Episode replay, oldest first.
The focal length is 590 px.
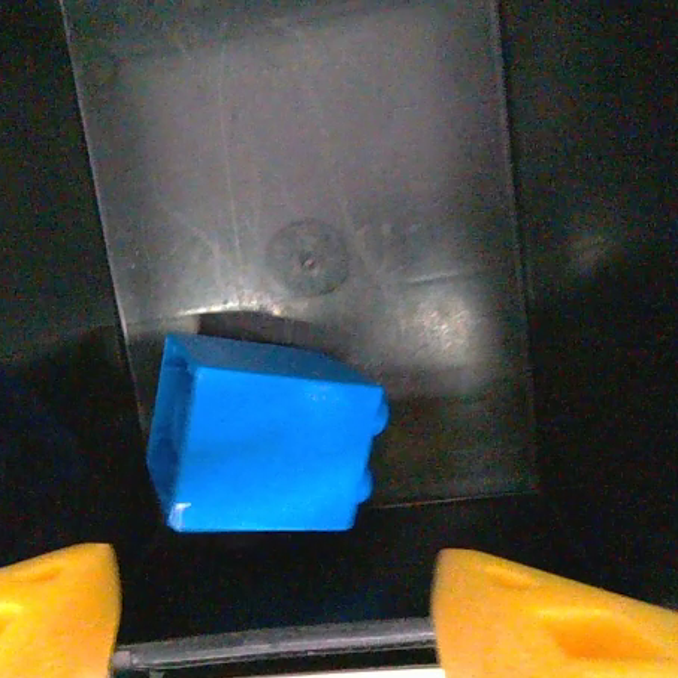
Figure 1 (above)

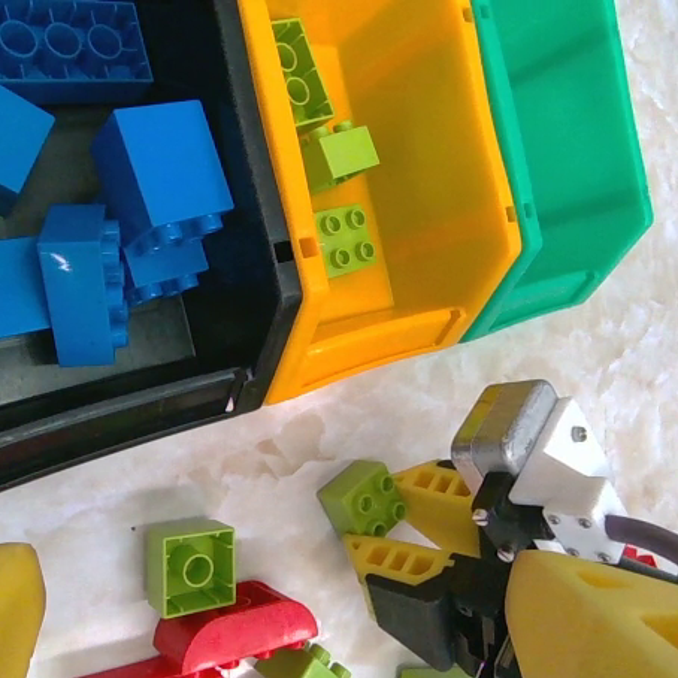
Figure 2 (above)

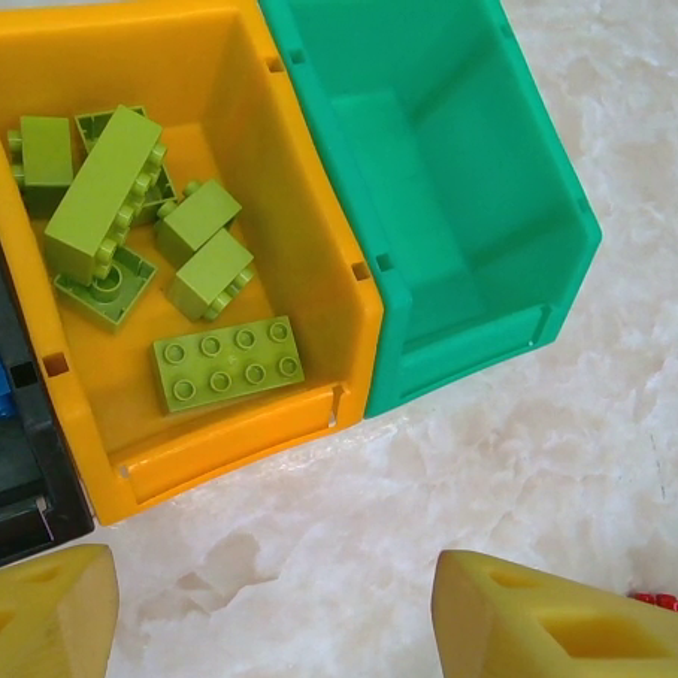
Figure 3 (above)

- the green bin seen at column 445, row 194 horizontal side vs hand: Right
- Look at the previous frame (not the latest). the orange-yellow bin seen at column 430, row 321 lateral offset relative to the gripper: 74 mm right
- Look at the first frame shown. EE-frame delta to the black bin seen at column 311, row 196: 8 mm right, then 46 mm up, then 74 mm forward
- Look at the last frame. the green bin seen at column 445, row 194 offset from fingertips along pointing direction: 269 mm
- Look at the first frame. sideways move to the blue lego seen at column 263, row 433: 2 mm left
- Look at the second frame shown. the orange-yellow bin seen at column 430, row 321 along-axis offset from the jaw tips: 192 mm
